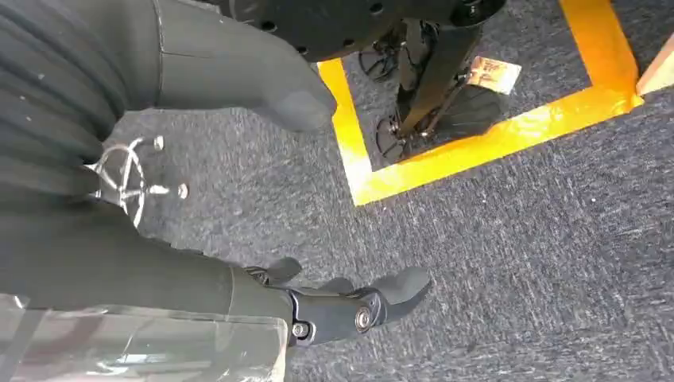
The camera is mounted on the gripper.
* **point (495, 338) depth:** 23.6 inches
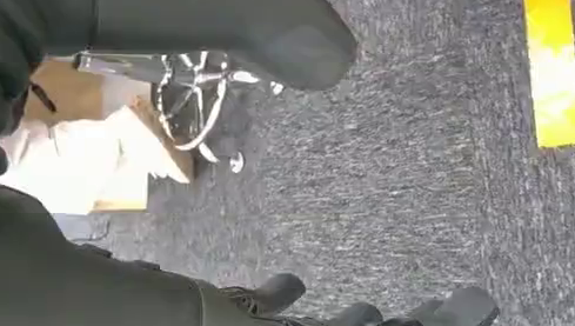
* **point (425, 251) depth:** 29.9 inches
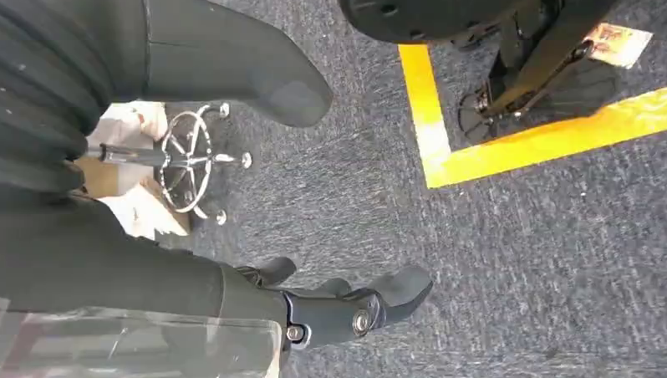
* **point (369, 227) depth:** 31.8 inches
